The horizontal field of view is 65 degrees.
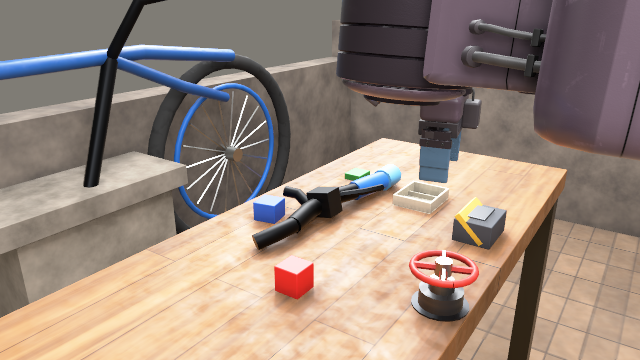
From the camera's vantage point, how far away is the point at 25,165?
180.6 cm

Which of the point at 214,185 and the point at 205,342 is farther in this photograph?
the point at 214,185

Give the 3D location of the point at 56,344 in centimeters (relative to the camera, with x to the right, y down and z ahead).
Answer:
(-39.1, 24.4, 74.7)

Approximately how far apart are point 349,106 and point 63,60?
2.239 meters

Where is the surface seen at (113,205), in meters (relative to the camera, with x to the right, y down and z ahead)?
(-0.723, 0.089, 1.759)

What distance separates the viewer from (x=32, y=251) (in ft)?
5.189

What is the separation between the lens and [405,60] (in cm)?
31.8

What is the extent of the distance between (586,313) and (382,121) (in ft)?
6.001

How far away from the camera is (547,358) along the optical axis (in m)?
1.870

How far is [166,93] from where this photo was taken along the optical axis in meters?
2.257

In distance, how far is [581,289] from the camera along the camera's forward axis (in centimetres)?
230.8

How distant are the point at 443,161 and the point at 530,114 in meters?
2.536

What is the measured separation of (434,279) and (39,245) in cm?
134.8

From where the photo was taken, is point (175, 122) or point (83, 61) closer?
point (83, 61)

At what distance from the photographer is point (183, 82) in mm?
2109

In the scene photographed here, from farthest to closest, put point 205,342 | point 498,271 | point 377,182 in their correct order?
1. point 377,182
2. point 498,271
3. point 205,342

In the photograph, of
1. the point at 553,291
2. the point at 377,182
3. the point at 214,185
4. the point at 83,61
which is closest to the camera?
the point at 377,182

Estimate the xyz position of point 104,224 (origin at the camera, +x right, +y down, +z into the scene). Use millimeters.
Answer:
(-763, 157, 1778)

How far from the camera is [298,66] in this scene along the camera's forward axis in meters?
3.104

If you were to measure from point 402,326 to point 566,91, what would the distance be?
628 millimetres

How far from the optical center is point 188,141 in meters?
2.420

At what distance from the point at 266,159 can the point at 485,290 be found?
216.7cm

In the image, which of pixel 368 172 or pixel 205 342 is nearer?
pixel 205 342
